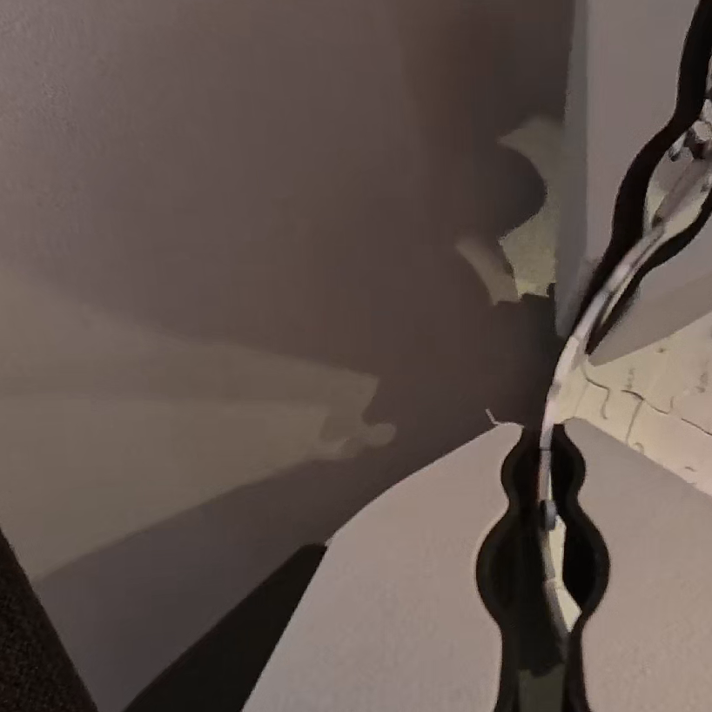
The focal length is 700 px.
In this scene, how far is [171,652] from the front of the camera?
0.12 m

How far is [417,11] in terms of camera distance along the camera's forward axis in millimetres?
156

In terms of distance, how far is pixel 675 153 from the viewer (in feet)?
0.59

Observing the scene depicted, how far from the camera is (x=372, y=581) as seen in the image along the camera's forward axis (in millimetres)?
87

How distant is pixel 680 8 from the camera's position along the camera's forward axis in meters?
0.10

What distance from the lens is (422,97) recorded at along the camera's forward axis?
155 millimetres

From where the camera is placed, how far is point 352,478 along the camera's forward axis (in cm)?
14.0

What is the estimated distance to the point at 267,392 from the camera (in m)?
0.14
